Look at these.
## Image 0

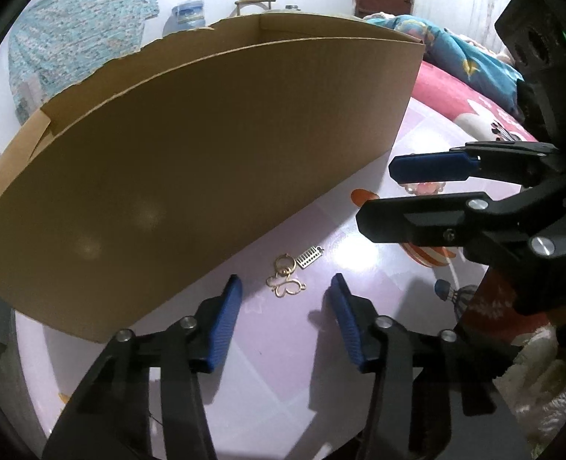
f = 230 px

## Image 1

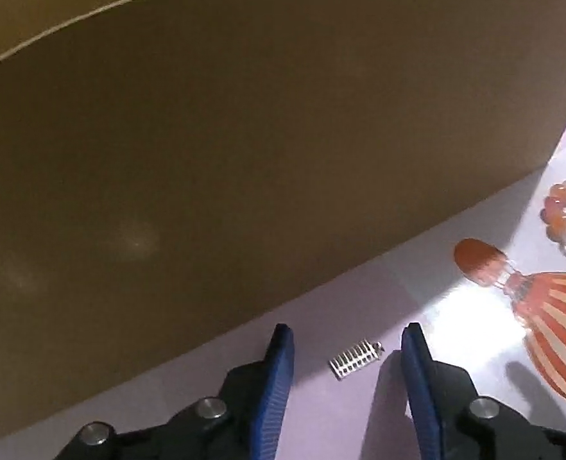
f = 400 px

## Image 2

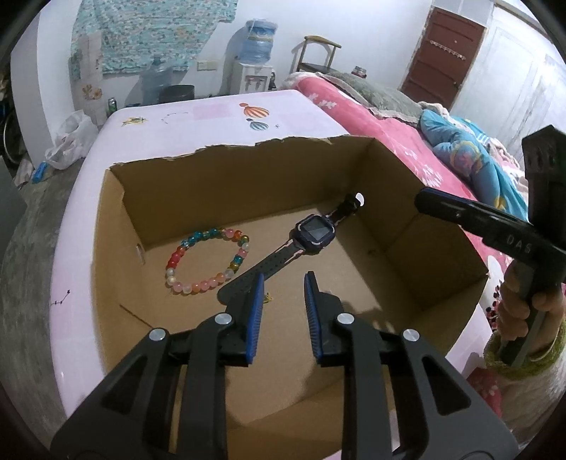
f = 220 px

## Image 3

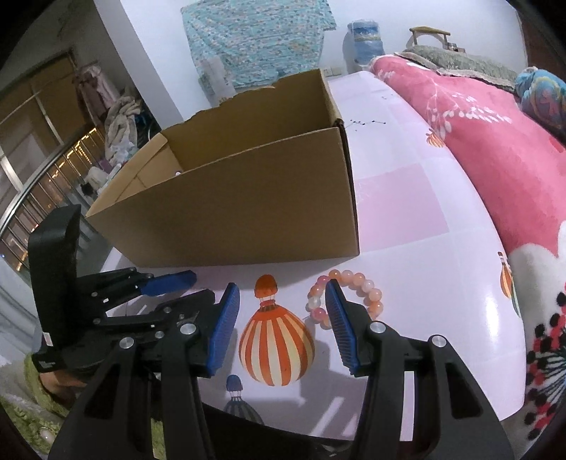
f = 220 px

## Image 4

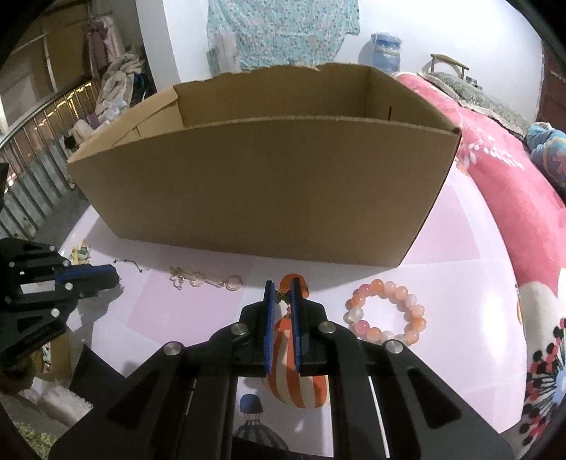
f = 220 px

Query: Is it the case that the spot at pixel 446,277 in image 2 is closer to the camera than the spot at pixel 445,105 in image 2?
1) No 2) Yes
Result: 2) Yes
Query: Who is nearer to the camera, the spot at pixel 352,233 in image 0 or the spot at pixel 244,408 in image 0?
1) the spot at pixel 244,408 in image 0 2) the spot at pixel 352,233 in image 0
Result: 1) the spot at pixel 244,408 in image 0
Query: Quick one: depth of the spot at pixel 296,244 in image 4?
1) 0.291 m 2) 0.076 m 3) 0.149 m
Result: 3) 0.149 m
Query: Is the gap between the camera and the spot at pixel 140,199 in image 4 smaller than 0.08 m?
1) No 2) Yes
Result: 1) No
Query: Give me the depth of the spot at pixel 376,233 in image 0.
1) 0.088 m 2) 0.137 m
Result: 1) 0.088 m
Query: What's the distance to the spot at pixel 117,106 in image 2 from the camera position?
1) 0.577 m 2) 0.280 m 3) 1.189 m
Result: 3) 1.189 m
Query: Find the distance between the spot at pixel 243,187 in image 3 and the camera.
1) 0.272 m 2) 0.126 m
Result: 2) 0.126 m
